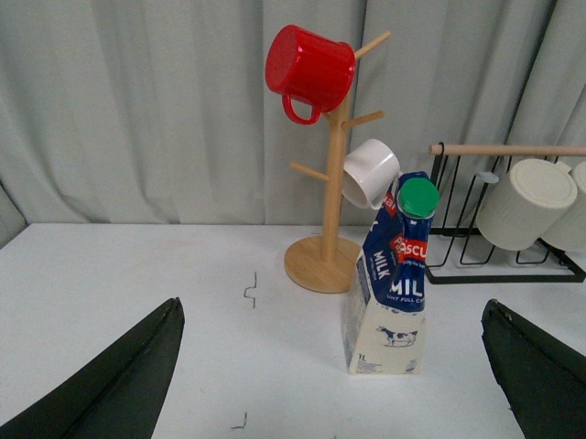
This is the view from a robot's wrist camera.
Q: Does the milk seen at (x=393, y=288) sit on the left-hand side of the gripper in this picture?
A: no
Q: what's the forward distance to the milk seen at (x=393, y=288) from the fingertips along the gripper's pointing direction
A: That'd be 0.159 meters.
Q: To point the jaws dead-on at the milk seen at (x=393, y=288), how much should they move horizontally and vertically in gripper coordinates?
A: Move the gripper 0.075 meters right and 0.128 meters down.
